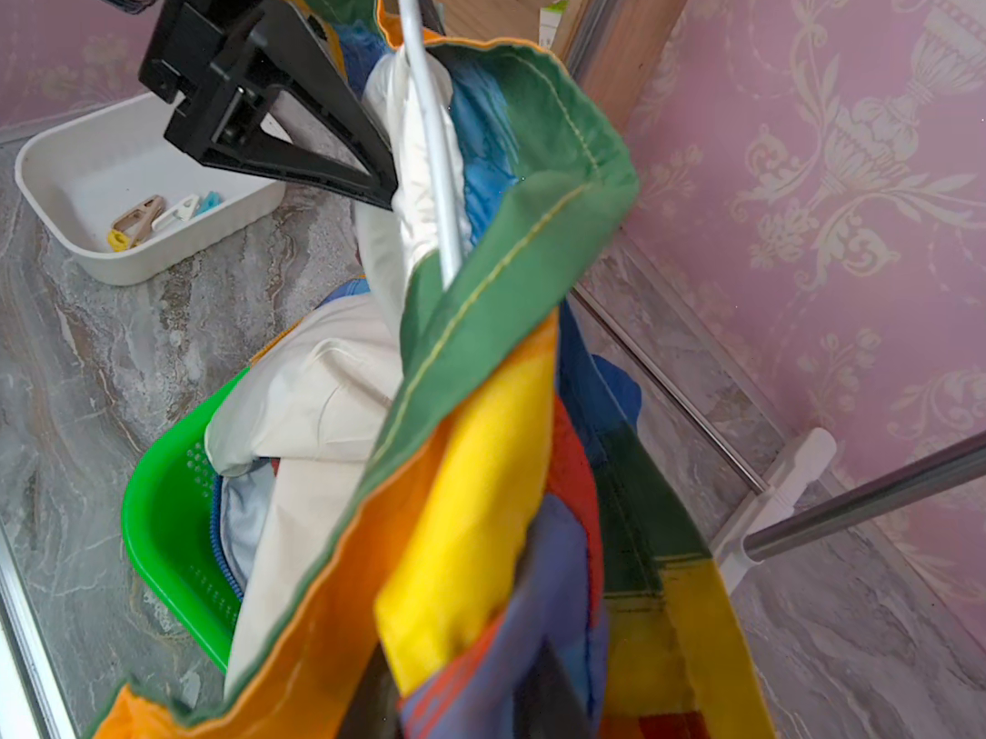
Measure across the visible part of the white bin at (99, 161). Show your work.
Real size ≈ 17.5 cm
Opposite edges: (109, 107), (188, 256)
Size in the image = √((188 - 109)² + (256 - 107)²) = 169 px
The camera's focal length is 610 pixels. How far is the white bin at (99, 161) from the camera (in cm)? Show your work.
Distance = focal length · real size / size in the image = 610 · 17.5 / 169 = 63.2 cm
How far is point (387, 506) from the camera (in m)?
0.091
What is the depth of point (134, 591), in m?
0.484
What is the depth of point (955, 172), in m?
0.526
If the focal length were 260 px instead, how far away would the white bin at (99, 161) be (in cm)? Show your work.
Distance = focal length · real size / size in the image = 260 · 17.5 / 169 = 26.9 cm
